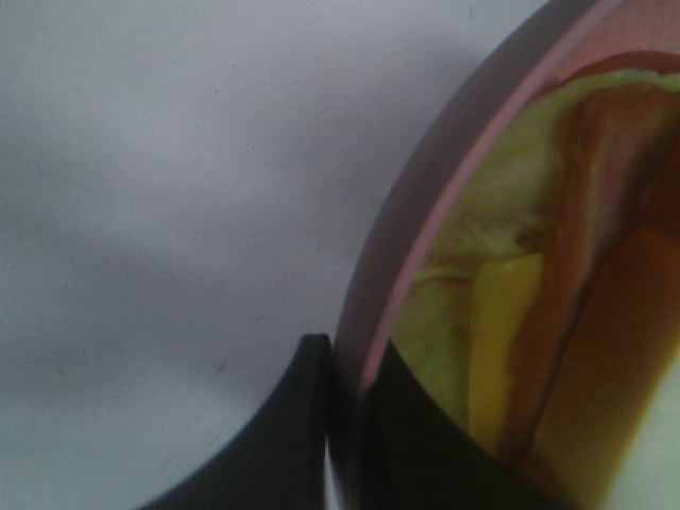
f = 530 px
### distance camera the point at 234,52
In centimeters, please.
Roughly 20 cm.

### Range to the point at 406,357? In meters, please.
Roughly 0.11 m.

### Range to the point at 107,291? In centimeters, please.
Roughly 22 cm.

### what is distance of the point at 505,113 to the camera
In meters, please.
Roughly 0.08 m.

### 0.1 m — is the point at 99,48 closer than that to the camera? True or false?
False.

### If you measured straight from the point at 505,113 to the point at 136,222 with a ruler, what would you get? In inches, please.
Roughly 7 in.

